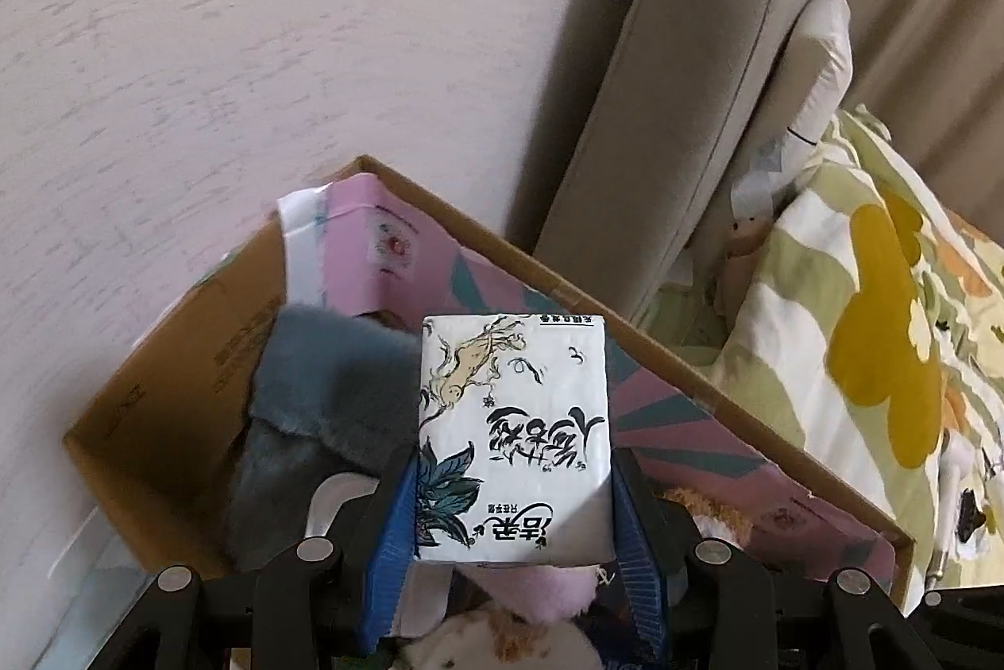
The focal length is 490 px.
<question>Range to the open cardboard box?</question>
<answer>158 millimetres.</answer>
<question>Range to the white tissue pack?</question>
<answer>109 millimetres.</answer>
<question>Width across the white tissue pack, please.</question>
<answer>44 millimetres.</answer>
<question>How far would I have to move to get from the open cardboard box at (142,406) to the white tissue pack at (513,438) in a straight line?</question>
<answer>162 millimetres.</answer>
